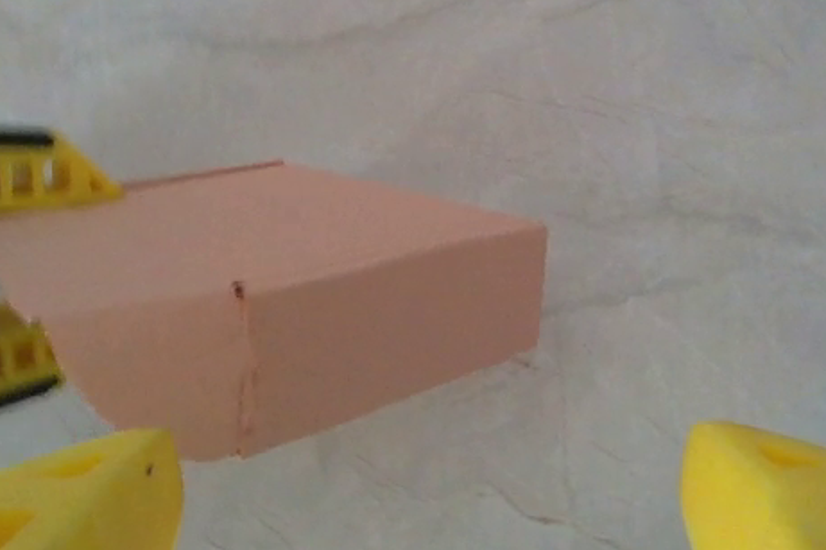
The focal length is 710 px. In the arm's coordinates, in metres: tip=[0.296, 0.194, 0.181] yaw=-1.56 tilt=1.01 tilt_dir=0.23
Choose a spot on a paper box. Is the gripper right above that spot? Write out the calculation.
Paper box: pixel (318, 301)
Going straight down, the gripper lands at: (592, 539)
Offset right in the picture ≈ -0.040 m
Offset up in the picture ≈ 0.042 m
Picture right, in the arm's axes = (cos(yaw), sin(yaw)) = (cos(-1.56), sin(-1.56)) = (0.011, -1.000)
Picture up, in the arm's axes = (-sin(yaw), cos(yaw)) = (1.000, 0.011)
Move = offset right * picture right + offset up * picture up = -0.040 * (0.011, -1.000) + 0.042 * (1.000, 0.011) = (0.042, 0.040) m
New position = tip + move = (0.296, 0.194) + (0.042, 0.040) = (0.338, 0.234) m
Distance to move = sqrt(0.042^2 + 0.040^2) = 0.058 m
Lined up (within 0.02 m)? 0.058 >= 0.02, so no
